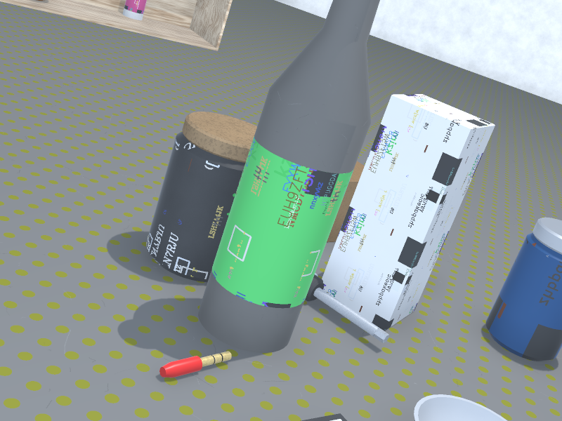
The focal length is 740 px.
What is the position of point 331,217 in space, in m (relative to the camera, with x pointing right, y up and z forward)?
(0.036, -0.005, 0.531)

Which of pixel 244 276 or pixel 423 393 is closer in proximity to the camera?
pixel 244 276

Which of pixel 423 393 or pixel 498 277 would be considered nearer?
pixel 423 393

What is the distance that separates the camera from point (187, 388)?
486mm

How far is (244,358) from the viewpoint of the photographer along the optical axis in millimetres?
540

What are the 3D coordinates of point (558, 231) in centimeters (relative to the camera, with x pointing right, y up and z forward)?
(25.1, -1.9, 66.6)

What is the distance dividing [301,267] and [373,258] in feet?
0.433

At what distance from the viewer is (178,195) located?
23.75 inches

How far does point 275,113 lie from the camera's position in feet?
1.645

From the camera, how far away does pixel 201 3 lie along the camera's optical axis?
1754mm

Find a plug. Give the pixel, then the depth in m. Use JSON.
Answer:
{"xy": [192, 364], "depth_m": 0.497}

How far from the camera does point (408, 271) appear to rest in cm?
63.3

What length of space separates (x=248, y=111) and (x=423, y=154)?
0.660 m

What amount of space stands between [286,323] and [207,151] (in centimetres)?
15.0

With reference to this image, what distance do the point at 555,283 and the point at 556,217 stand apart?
624 mm

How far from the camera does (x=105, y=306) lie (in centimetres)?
54.6

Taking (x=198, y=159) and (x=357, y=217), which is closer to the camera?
(x=198, y=159)

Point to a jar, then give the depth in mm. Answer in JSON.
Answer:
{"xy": [199, 193], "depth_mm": 594}

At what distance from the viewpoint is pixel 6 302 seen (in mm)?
511

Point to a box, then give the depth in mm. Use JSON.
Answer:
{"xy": [404, 206], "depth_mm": 627}
